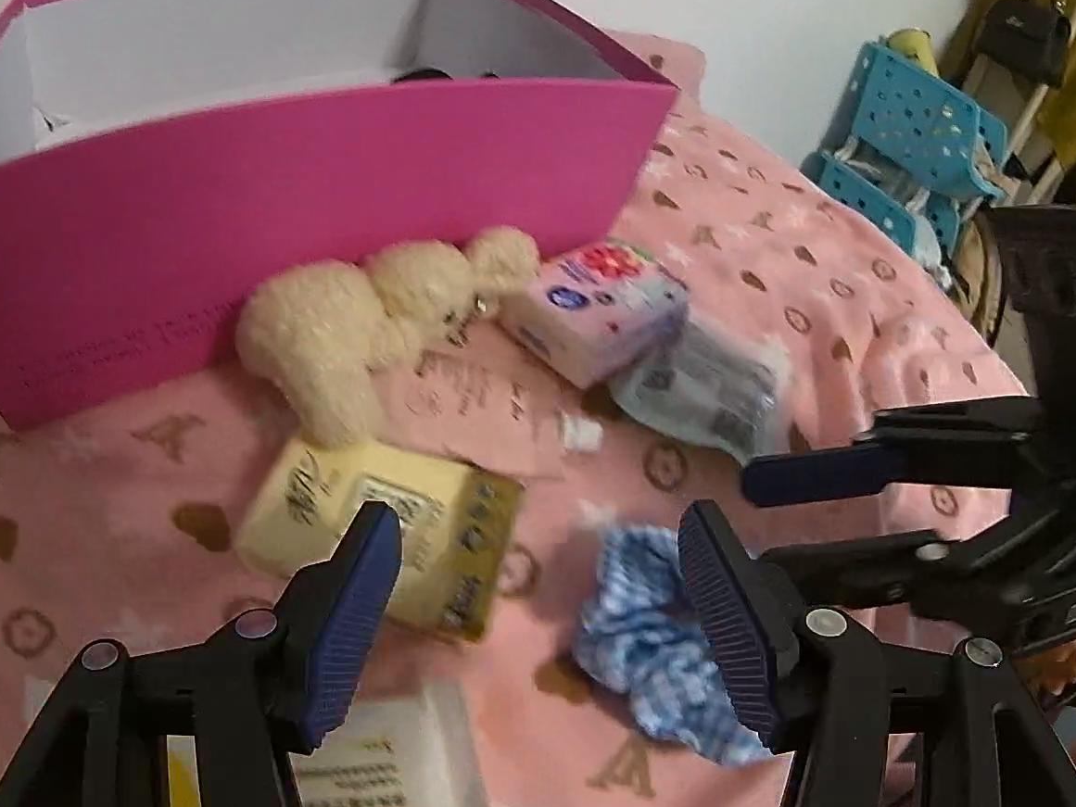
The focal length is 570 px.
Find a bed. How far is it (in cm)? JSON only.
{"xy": [103, 483], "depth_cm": 14.7}
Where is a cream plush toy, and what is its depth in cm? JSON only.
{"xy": [371, 315], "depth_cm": 16.6}
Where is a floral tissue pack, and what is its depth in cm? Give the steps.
Pixel: (593, 307)
Endpoints: (552, 261), (639, 357)
Span in pixels = √((639 − 552)² + (357 − 261)²) = 130 px
Actual span ≈ 5.5 cm
Distance = focal length × actual span ÷ span in pixels = 570 × 5.5 ÷ 130 = 24.1 cm
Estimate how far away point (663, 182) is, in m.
0.370
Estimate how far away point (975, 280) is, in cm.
92.0
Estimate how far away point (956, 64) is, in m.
0.850
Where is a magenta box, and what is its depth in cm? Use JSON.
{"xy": [279, 212], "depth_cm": 16.1}
